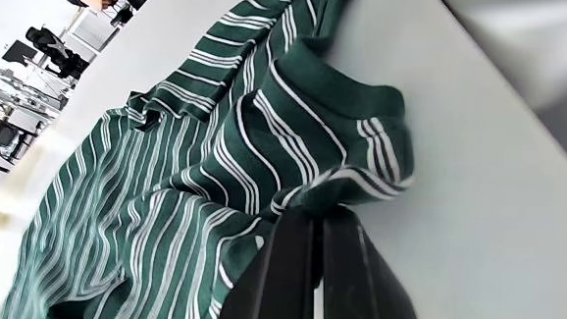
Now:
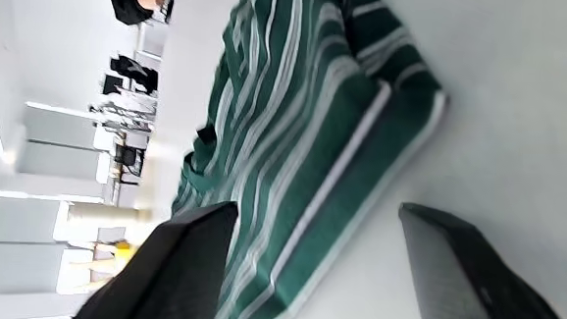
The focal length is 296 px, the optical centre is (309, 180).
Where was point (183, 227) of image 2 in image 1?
on the gripper
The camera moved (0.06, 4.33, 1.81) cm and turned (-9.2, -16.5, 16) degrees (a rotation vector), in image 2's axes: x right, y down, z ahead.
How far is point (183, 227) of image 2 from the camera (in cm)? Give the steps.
Same point in image 1: it moves with the camera, so can't triangulate
Estimated depth ≈ 6.9 cm
